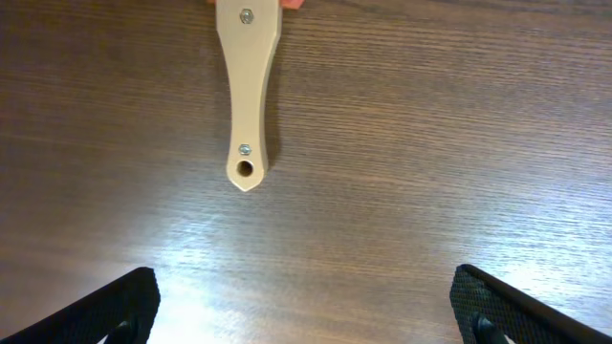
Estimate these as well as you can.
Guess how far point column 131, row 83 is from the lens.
20.3 centimetres.
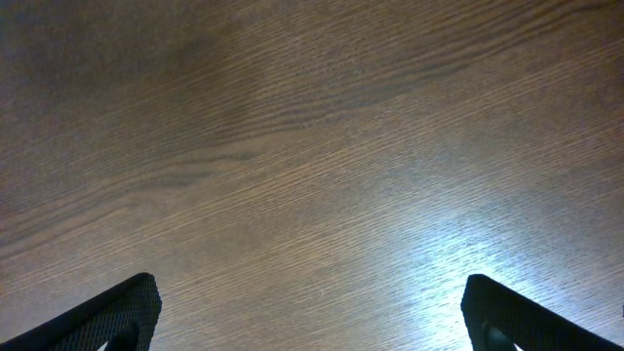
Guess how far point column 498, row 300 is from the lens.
7.7 centimetres.
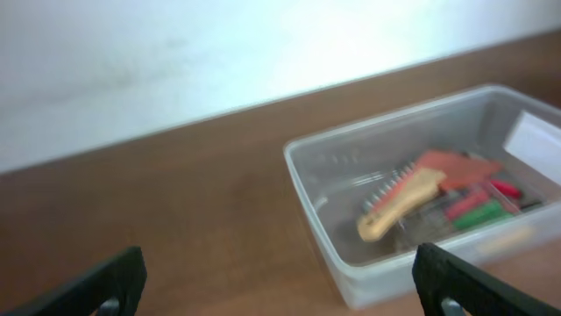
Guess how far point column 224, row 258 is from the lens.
36.0 centimetres.
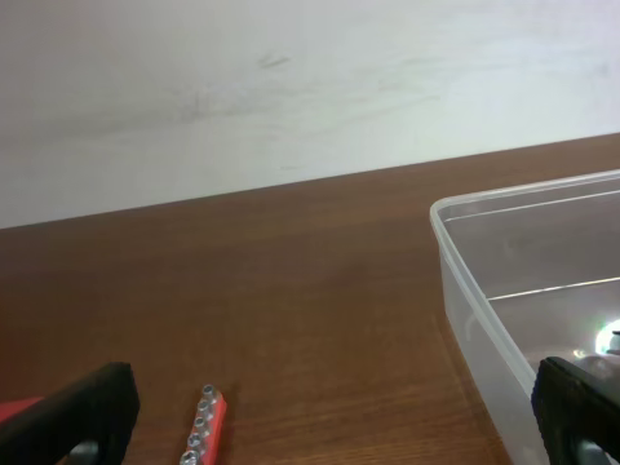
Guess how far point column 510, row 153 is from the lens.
59.7 centimetres.
